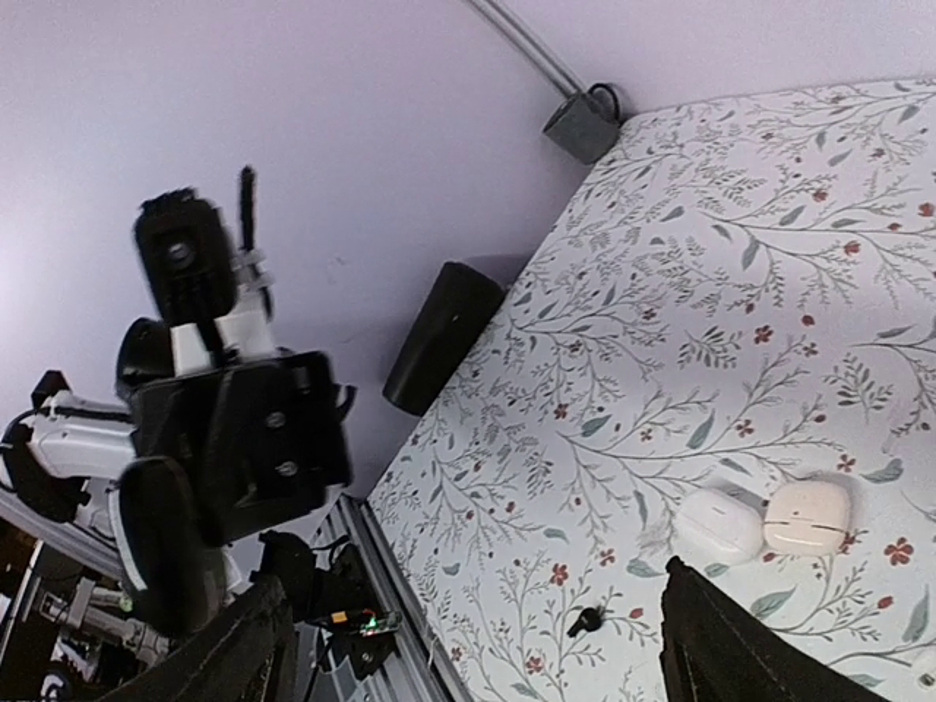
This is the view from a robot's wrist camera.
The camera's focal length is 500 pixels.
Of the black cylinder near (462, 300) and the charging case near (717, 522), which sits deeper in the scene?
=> The black cylinder.
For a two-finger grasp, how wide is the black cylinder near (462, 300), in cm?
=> Roughly 8.4 centimeters.
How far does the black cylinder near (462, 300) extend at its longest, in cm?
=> Roughly 21.0 centimeters.
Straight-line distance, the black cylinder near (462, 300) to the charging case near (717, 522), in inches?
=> Roughly 17.8 inches.
